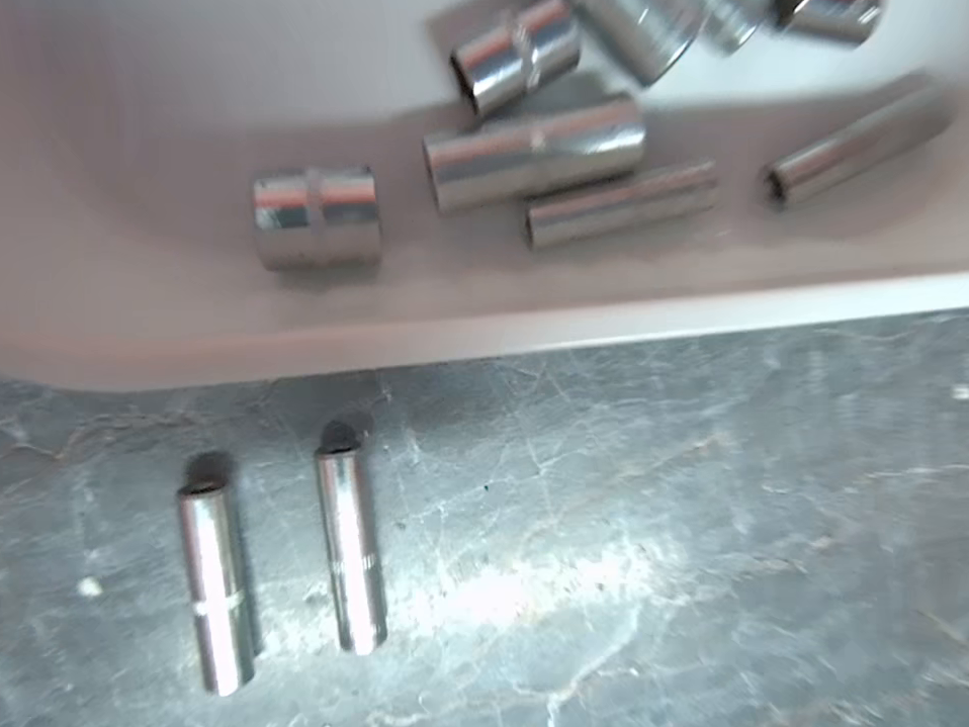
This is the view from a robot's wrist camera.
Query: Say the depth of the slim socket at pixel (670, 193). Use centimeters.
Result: around 15.8 cm
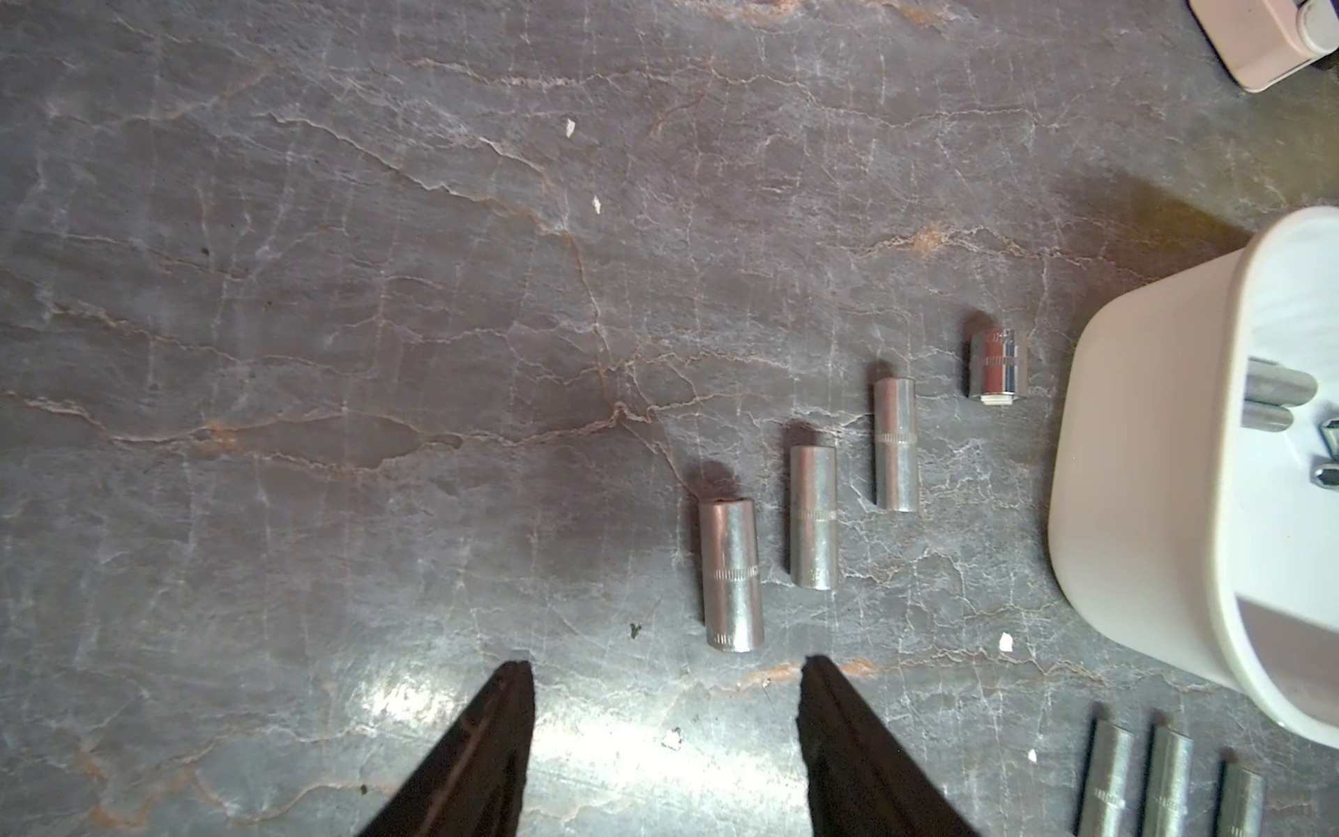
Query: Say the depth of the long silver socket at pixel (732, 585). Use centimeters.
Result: around 15.6 cm
